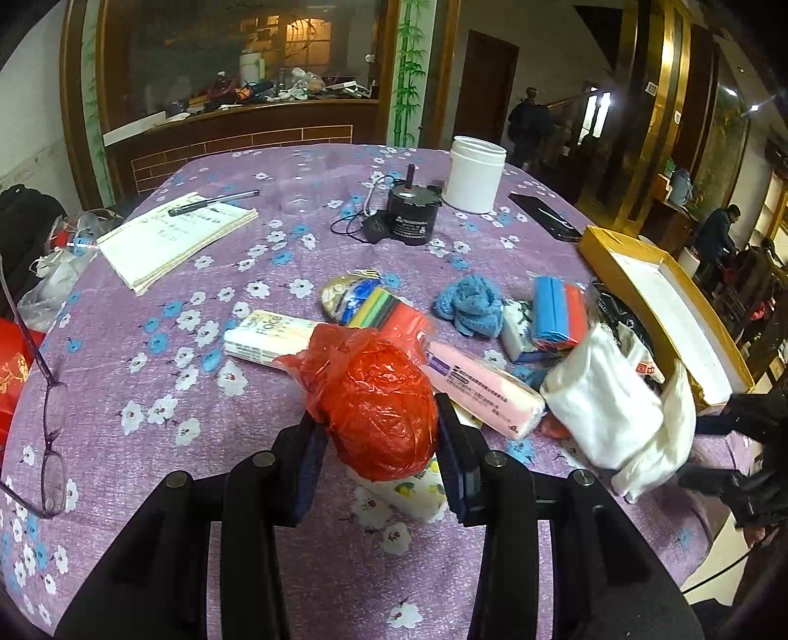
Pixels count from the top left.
**is the blue cloth thinner than 3 cm across
(Y/N)**
N

**Need to know the nearer one: the white jar or the phone.**
the white jar

**From this vantage point, how far off is the blue cloth, in cm?**
22 cm

**Please identify which of the pink pack at pixel column 483, row 394 and the tissue pack at pixel column 269, row 337 is nearest the camera.**
the pink pack

**Depth to the purple flowered tablecloth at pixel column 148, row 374, please. (in cm)**
19 cm

**Is the notebook or the blue-and-red sponge pack at pixel column 562, row 315 the nearer one?**
the blue-and-red sponge pack

